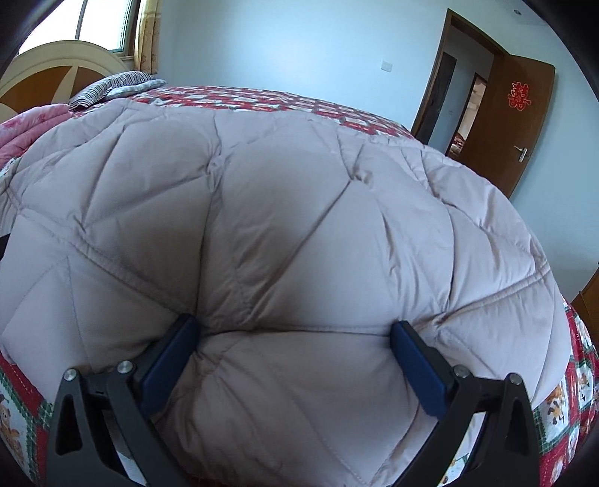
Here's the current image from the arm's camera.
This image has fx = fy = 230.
Operator: What's the distance to pixel (454, 97) from the camera position in millimeters? Tell me briefly.
Robot: Depth: 2427 millimetres.
Operator: From the camera, how far is pixel (376, 96) in millimeters? Answer in a sentence.
Robot: The depth is 1646 millimetres.
Operator: Say how far pixel (454, 97) is from pixel (141, 244). Measure in millimeters. Answer in a sentence.
Robot: My estimate is 4516 millimetres.
Operator: How far off is pixel (241, 309) from whoever took this picture in millimeters? Answer in a sentence.
Robot: That's 101 millimetres.
Operator: Which is nearer to us in this shot, pixel (279, 85) or pixel (148, 215)? Answer in a sentence.
Robot: Pixel (148, 215) is nearer the lens.
Operator: How far away does pixel (209, 413) sit from the point where this was shot in millimeters? Tell me briefly.
Robot: 74 millimetres.
Operator: Work out how far pixel (141, 244) is from the camera's viewpoint. Measure in millimeters. Tell me briefly.
Robot: 93 millimetres.
